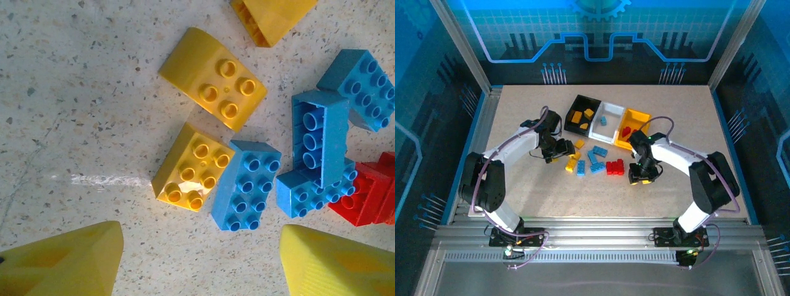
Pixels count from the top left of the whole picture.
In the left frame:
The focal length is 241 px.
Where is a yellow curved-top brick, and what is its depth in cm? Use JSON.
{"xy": [213, 77], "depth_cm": 12.7}
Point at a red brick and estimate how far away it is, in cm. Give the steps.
Position in the image: (370, 194)
Edges: (347, 219), (379, 172)
Apparent span = sqrt((379 - 347)^2 + (219 - 172)^2) = 57 px
Real span ≈ 5.0 cm
Depth = focal length * real span / apparent span = 241 * 5.0 / 57 = 21.1 cm
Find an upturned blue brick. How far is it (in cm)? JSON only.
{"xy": [318, 139], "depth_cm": 16.5}
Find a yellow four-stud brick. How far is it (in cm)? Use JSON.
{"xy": [188, 174], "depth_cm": 14.3}
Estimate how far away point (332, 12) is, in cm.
15.7
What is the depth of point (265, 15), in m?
0.127
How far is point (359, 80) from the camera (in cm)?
16.1
